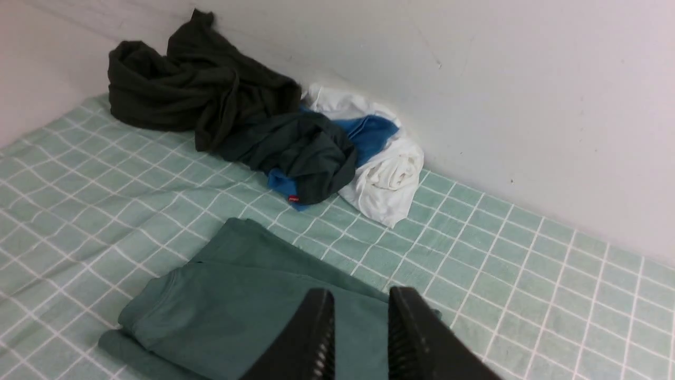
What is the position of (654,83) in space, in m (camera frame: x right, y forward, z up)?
(0.356, 0.558, 0.134)

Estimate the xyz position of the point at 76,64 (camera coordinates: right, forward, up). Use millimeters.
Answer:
(-589, 1042, 291)

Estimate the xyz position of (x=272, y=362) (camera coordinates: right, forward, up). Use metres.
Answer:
(-0.013, 0.081, -0.028)

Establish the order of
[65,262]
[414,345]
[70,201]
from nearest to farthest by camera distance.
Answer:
[414,345], [65,262], [70,201]

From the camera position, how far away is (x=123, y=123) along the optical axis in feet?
2.830

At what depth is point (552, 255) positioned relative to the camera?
68.5 centimetres

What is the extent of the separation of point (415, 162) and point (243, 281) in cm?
34.5

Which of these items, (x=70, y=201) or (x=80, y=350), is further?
(x=70, y=201)

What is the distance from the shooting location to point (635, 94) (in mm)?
577

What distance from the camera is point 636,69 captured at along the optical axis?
22.05 inches

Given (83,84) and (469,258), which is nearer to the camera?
(469,258)

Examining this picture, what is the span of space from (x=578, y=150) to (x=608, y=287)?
190 mm

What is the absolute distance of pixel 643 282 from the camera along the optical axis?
2.159 ft

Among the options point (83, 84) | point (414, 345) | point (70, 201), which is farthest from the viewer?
point (83, 84)

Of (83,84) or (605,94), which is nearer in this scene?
(605,94)

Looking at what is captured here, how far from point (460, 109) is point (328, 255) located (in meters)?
0.298

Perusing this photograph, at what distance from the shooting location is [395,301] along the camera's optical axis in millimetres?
106

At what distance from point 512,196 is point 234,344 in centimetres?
48.6

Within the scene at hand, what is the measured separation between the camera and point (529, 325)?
23.42 inches

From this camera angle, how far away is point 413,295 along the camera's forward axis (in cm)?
11.1

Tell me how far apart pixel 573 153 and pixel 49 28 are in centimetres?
120.3

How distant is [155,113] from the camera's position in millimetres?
815

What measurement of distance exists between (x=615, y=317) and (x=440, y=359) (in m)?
0.634
